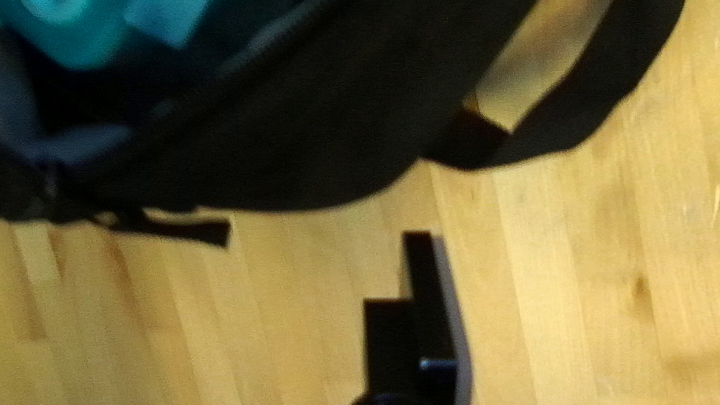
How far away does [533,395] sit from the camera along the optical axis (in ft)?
1.228

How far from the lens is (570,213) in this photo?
0.345 meters

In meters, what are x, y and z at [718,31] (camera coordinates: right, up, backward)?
(0.129, 0.061, -0.303)

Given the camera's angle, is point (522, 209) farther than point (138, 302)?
No

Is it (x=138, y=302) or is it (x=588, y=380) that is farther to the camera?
(x=138, y=302)

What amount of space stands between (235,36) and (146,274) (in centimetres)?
18.7

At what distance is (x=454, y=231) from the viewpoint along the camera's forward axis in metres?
0.371

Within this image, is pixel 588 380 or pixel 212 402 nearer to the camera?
pixel 588 380

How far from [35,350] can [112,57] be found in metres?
0.287

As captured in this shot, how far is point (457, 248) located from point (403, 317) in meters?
0.243

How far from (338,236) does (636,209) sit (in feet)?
0.453

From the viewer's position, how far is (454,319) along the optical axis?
122 millimetres

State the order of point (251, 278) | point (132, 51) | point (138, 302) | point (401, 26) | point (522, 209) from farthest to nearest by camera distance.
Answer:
point (138, 302), point (251, 278), point (522, 209), point (132, 51), point (401, 26)

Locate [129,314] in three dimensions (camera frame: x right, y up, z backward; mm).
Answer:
(-134, -65, -480)

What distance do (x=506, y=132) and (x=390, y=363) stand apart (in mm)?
230

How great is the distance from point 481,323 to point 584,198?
76 mm

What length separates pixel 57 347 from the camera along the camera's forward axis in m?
0.517

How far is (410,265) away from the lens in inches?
5.29

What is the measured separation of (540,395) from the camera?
0.373 m

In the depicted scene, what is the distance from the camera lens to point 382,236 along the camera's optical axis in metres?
0.389

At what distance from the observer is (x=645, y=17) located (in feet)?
1.003

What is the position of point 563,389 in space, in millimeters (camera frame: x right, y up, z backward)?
(90, -82, -367)

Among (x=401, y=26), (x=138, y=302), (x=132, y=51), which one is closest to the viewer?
(x=401, y=26)
